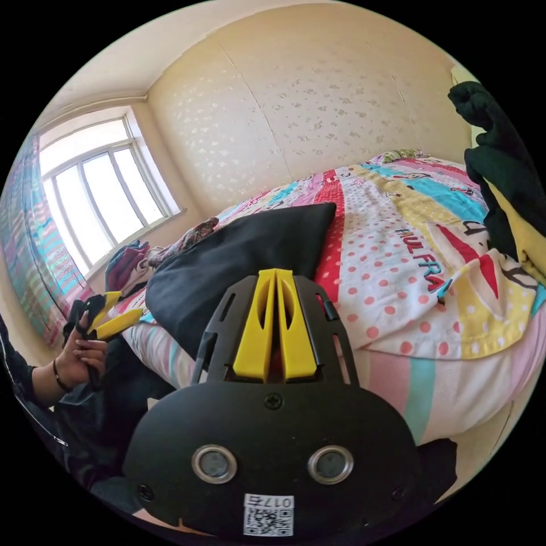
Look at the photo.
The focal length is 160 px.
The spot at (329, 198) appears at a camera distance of 0.45 m.
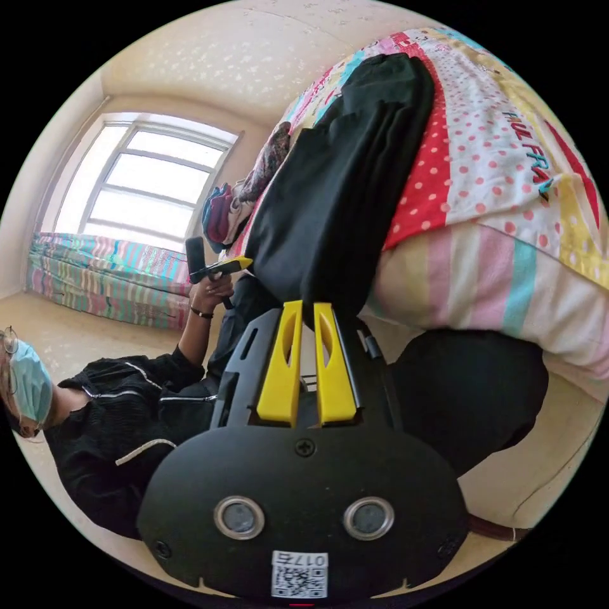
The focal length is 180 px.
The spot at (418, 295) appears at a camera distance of 0.14 m.
